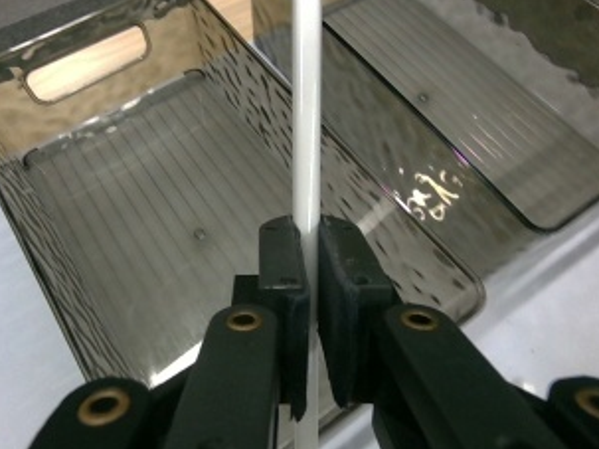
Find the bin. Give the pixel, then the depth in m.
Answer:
(97, 210), 0.274 m

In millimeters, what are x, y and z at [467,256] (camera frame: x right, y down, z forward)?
(95, 18, 251)

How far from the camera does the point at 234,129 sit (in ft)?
1.009

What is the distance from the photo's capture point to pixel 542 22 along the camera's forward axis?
30.3 centimetres

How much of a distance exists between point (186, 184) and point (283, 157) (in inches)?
2.67

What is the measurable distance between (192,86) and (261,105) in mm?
84

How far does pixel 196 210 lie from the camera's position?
27.7 centimetres

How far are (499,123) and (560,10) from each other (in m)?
0.078

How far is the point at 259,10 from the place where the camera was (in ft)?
1.028

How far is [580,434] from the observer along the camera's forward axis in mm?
54

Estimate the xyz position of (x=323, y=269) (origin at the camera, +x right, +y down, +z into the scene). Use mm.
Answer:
(5, 10, 93)

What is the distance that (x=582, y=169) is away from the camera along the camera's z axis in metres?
0.307

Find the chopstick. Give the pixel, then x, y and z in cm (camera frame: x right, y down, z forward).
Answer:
(307, 113), at (0.2, -2.4, 9.3)

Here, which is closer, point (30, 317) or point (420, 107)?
point (30, 317)

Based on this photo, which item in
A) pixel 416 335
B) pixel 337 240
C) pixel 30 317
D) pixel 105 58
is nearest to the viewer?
pixel 416 335

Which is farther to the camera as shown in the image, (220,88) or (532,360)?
(220,88)

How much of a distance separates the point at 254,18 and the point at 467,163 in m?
0.210

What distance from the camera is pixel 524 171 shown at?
30.4 centimetres

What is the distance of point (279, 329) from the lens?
7.2 cm
